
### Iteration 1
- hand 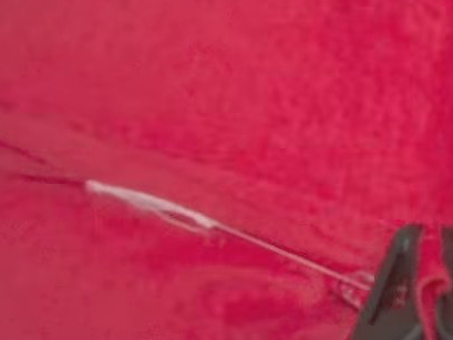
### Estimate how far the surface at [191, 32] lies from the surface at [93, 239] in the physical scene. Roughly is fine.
~5 cm

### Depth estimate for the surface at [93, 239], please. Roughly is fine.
About 13 cm from the camera.

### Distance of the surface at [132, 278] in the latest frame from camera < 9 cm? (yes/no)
No.


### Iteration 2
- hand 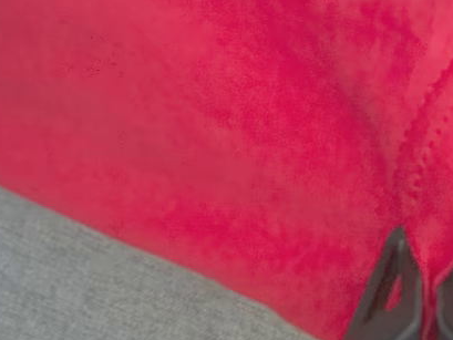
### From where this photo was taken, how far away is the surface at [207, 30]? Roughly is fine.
Maybe 15 cm.

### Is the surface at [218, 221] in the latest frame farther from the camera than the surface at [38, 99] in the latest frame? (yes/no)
No.

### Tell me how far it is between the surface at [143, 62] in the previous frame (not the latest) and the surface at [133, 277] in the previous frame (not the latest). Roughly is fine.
The distance is about 5 cm.

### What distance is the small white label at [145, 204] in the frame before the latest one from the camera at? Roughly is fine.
It's roughly 12 cm from the lens.

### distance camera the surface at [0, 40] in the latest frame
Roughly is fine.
The depth is 17 cm.

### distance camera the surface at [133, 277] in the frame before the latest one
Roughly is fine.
I'd say 12 cm.

